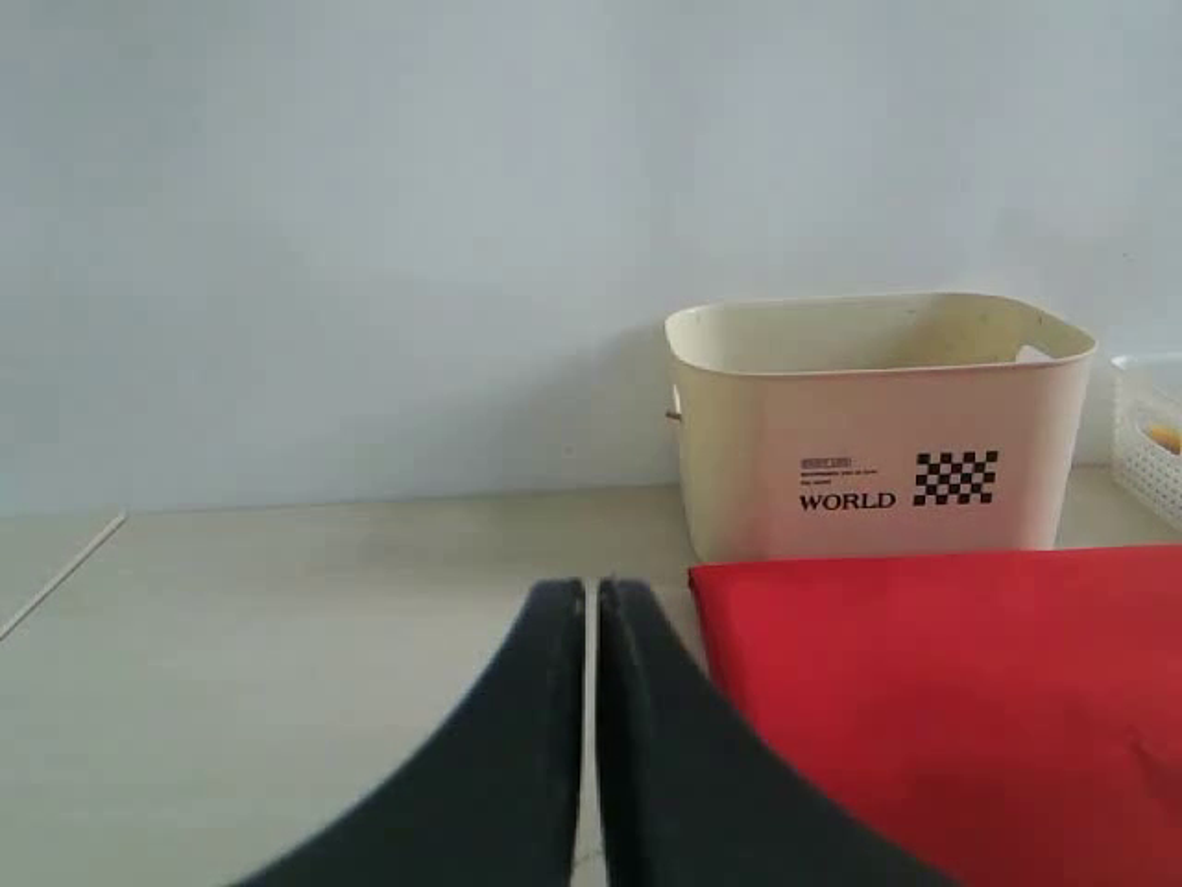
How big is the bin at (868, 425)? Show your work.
Real size ~ 23.8 cm
Opposite edges: (677, 434), (1080, 416)
Size in pixels = sqrt((1080 - 677)**2 + (434 - 416)**2) = 403 px
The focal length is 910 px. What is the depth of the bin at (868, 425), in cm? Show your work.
Distance from the camera = focal length * real size / size in pixels = 910 * 23.8 / 403 = 53.7 cm
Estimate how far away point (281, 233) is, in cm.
63.7
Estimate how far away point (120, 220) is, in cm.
63.0
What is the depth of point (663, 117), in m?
0.615
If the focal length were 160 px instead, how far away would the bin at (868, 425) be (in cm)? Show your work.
Distance from the camera = focal length * real size / size in pixels = 160 * 23.8 / 403 = 9.4 cm
